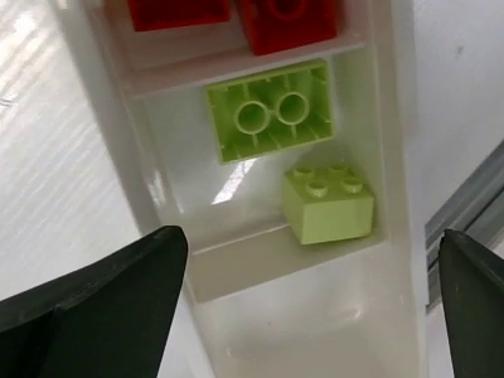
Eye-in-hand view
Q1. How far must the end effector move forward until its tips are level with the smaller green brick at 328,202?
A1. 42 mm

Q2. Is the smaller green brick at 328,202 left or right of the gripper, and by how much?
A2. 7 mm to the right

